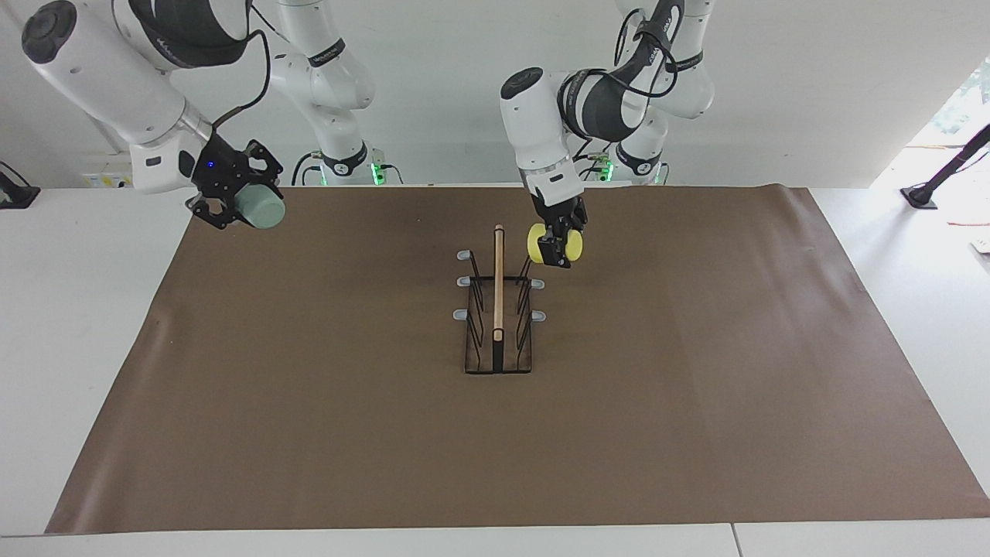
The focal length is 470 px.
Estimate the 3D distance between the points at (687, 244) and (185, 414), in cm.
112.3
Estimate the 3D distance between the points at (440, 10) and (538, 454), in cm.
133.4
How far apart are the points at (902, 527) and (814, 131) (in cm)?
162.9
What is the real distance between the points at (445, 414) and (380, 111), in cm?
128.0
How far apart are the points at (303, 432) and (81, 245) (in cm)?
74.5
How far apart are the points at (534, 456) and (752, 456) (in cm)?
39.2
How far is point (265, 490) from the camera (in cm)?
80.9
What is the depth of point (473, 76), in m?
1.667
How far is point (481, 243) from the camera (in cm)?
113.2
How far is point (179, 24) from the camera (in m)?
0.515
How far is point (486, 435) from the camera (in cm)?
87.3
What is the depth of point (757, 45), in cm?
162.2
